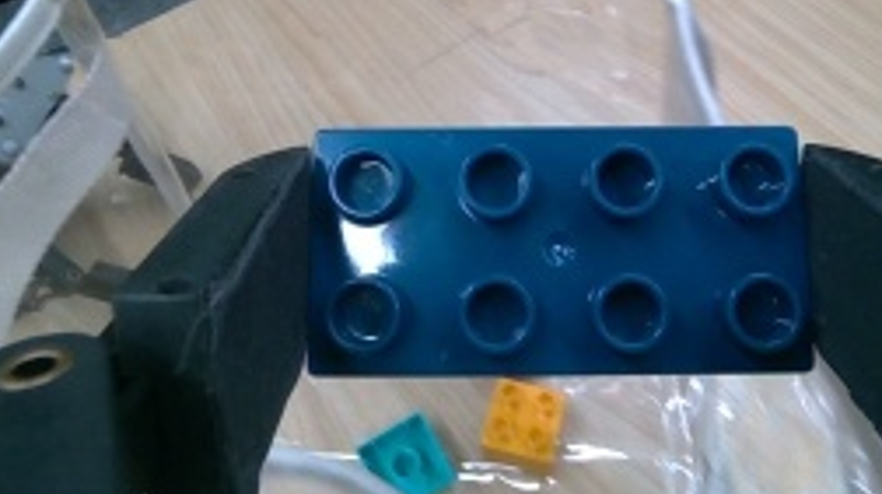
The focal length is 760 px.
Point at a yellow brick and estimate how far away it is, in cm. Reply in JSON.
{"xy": [519, 436], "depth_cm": 32.3}
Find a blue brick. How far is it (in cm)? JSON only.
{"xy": [533, 254], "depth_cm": 9.5}
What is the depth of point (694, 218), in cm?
9.6
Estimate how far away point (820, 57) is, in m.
0.47
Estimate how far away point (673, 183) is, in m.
0.10
